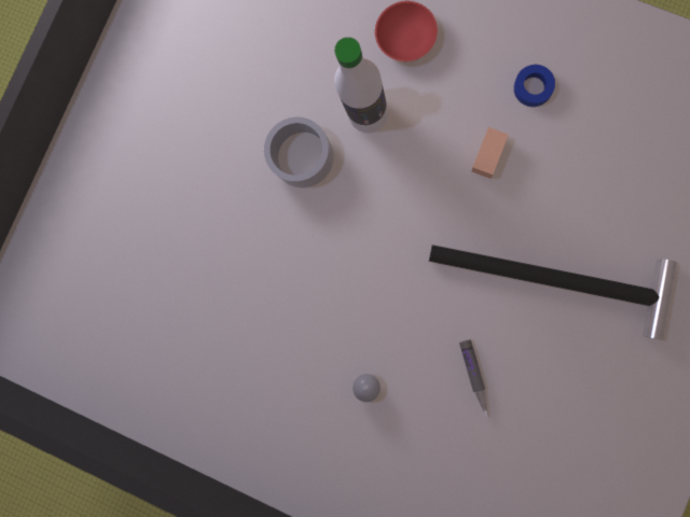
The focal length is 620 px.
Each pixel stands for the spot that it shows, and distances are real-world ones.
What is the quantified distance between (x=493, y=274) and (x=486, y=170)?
0.484 ft

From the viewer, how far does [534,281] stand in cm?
85.7

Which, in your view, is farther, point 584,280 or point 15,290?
point 15,290

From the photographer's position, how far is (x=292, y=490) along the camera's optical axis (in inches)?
35.44

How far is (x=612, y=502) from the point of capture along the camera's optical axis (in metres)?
0.836

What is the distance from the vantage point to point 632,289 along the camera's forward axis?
32.74 inches

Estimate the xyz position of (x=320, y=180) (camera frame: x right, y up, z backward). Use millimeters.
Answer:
(-36, 117, -925)

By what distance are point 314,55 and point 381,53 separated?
0.336 ft

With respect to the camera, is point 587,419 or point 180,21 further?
point 180,21

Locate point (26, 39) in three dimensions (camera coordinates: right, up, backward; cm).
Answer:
(-87.0, 60.2, -175.8)

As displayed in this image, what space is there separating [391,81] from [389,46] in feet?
0.168

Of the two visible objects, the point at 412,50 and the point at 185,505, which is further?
the point at 412,50

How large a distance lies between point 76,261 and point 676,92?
93.0 centimetres

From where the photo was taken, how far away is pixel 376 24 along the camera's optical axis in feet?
2.989

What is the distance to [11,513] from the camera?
165.5cm

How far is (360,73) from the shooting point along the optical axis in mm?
741

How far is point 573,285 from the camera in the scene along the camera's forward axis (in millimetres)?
844

